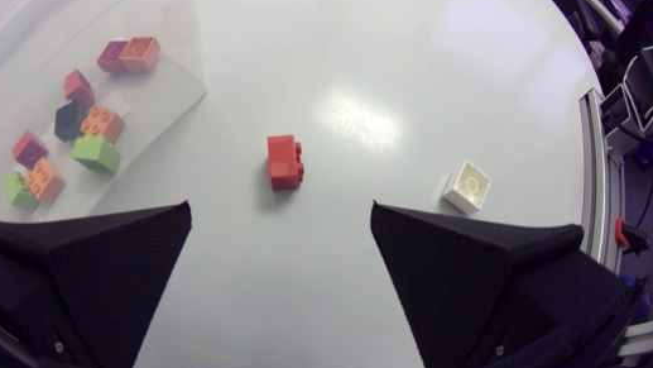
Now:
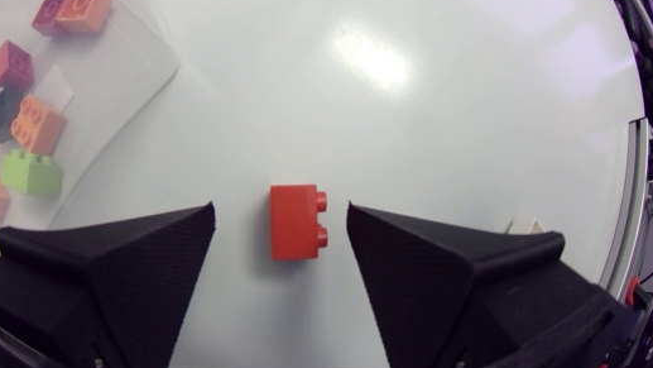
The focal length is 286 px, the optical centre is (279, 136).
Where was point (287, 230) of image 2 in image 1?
[277, 159]
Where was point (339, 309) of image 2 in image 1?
[321, 235]
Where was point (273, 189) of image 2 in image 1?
[269, 140]
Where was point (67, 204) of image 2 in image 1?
[121, 180]
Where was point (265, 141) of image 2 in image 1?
[263, 128]
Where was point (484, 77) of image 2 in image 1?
[410, 81]
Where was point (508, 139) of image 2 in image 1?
[435, 118]
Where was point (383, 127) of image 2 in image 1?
[337, 116]
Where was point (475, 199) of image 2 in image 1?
[413, 157]
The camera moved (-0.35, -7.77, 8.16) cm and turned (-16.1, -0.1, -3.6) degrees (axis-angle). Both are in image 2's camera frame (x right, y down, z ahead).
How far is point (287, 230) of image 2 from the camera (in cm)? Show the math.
In image 1: (277, 159)
Lens distortion: small
Without the rotation = (277, 159) rotated by (16.1, 0.1, 3.6) degrees = (279, 78)
Shift in y = 78 − 230 = -152 px
Pixels from centre = 78 − 136 = -58 px
Depth = (focal length × move down − pixels from centre × move ahead) ÷ shift = (286 × (-7.77) − (-58) × 8.16) ÷ (-152) = (-2222.22 − (-473.28)) ÷ (-152) = -1748.94 ÷ (-152) = 11.5 cm
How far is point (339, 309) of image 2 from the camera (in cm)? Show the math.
In image 1: (321, 235)
Lens distortion: too large to triangulate
Depth by eye ≈ 13.4 cm
